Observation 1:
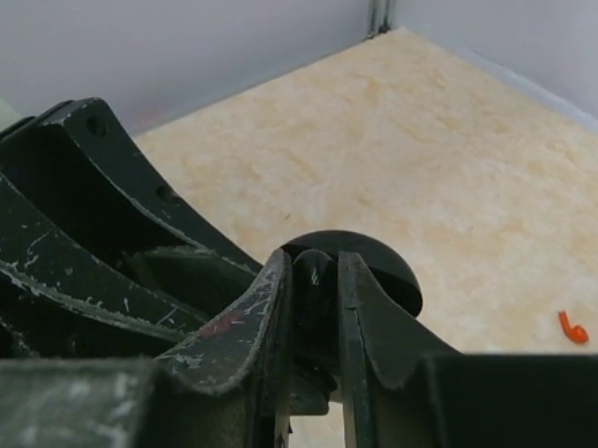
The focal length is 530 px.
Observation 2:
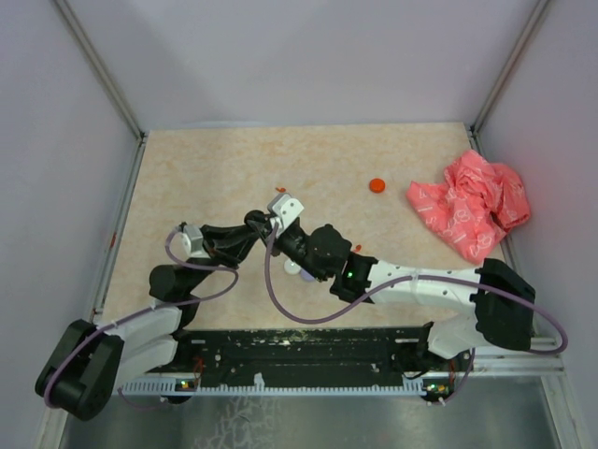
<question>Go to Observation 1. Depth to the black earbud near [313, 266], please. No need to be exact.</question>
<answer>It's 14 cm away.</answer>
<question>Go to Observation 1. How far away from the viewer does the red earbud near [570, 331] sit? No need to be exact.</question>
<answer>I'd estimate 44 cm.</answer>
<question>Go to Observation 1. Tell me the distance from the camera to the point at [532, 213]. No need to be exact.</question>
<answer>The point at [532, 213] sits about 54 cm away.</answer>
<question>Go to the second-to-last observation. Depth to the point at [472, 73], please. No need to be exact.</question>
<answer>It's about 72 cm away.</answer>
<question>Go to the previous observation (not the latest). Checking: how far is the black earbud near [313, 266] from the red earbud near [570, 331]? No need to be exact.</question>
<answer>It's about 39 cm.</answer>
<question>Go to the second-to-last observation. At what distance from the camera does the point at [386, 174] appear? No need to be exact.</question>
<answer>Approximately 58 cm.</answer>
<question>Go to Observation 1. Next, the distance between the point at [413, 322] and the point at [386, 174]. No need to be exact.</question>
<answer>Roughly 50 cm in a straight line.</answer>
